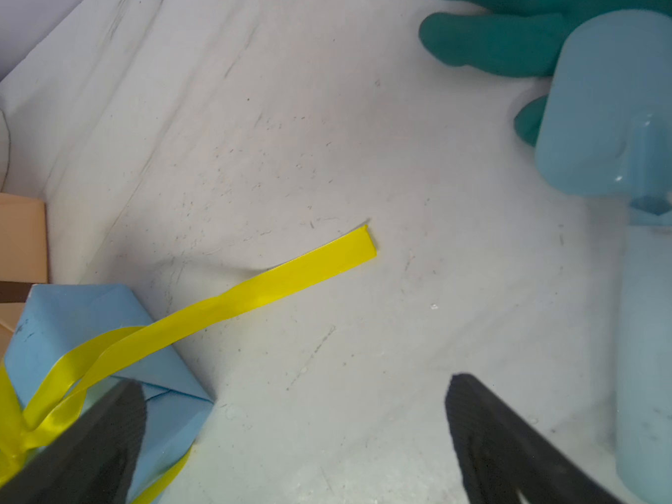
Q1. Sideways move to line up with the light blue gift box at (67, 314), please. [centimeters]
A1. left by 16.2 centimeters

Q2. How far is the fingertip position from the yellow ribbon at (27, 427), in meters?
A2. 0.221 meters

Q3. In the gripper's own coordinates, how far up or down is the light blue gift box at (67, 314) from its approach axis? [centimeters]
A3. down by 8.4 centimeters

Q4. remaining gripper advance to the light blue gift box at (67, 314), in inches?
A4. 4.6 inches

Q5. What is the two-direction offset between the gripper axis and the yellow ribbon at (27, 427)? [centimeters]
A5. left by 16.9 centimeters and down by 12.5 centimeters

